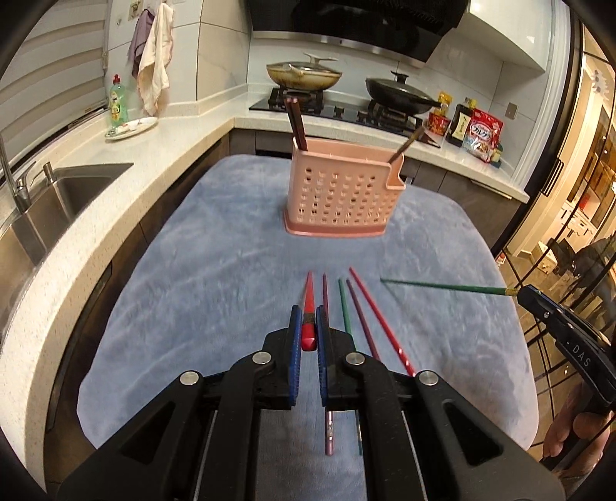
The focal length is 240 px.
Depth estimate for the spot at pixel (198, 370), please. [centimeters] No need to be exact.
22 cm
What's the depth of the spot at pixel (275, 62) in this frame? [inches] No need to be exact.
38 in
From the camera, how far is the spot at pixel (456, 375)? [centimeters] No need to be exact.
25 cm
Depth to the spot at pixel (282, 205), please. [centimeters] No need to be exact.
44 cm
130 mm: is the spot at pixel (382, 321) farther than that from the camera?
yep
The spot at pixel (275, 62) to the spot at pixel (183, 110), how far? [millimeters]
654 mm
